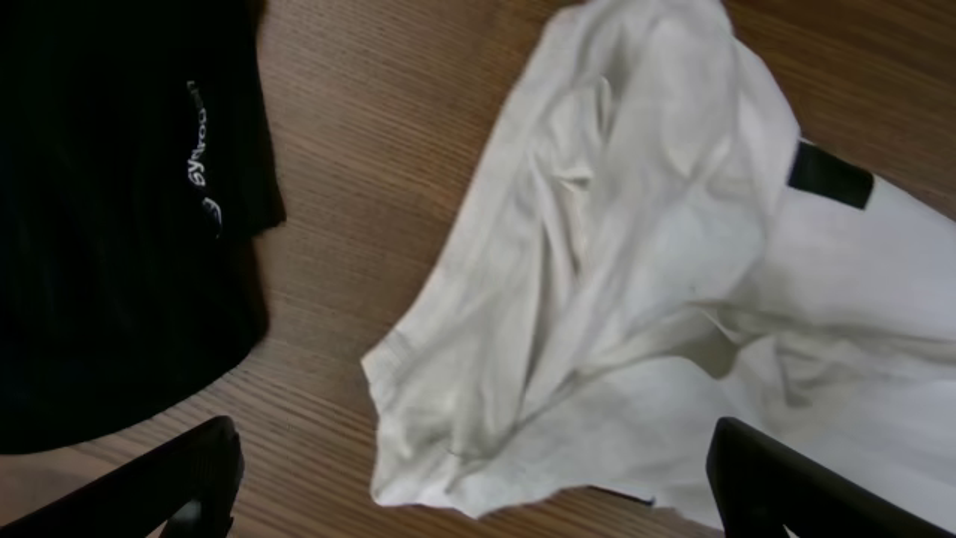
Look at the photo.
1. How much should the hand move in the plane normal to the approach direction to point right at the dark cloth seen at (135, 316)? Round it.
It's 18 cm to the left and 6 cm down in the gripper's frame.
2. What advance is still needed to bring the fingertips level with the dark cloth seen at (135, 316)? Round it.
The dark cloth: 14 cm.
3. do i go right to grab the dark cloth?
nope
